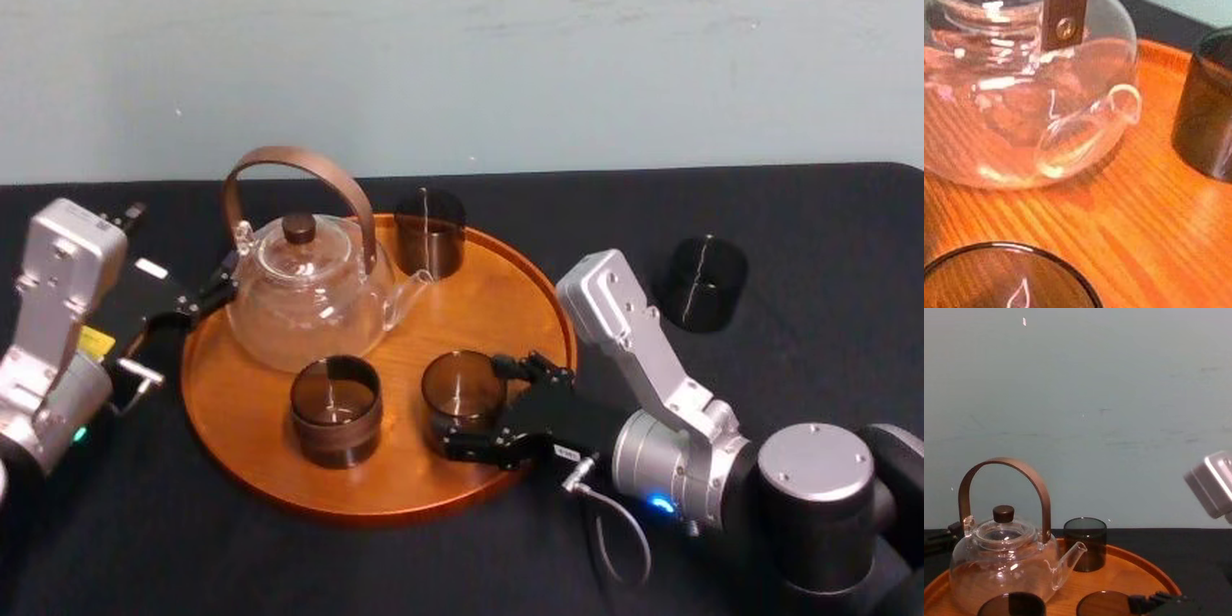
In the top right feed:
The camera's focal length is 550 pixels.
The point at (1030,198) has a depth from the camera of 28.5 cm.
The distance between the lens and the point at (1001,85) is 24.7 cm.
A straight line from the point at (1089,276) to the point at (1167,32) would be 25.2 cm long.
The camera is separated from the point at (1045,22) by 23.0 cm.
From the viewpoint of this photo, the point at (1167,32) is 44.5 cm away.
The scene depth at the point at (1089,276) is 25.1 cm.
The Euclidean distance from the point at (1001,85) to the point at (1150,221) measures 10.2 cm.
The depth gap between the point at (1150,221) and the farther point at (1161,31) is 16.5 cm.
